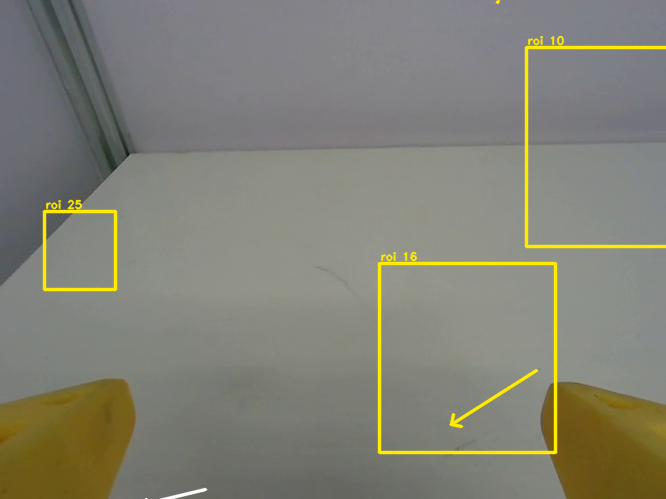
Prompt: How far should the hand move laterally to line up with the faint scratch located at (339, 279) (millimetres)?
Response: right: 2

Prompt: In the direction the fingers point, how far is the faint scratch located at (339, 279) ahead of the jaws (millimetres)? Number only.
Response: 175

